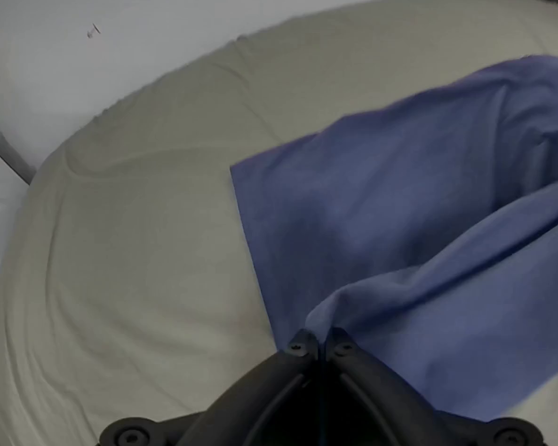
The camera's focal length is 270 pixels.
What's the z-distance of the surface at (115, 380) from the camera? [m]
0.214 m
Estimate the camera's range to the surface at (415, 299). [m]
0.152 m
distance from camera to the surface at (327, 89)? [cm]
34.8 cm
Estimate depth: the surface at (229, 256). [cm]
24.3 cm
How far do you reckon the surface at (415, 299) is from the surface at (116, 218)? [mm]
375 mm
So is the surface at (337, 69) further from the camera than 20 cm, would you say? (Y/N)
Y
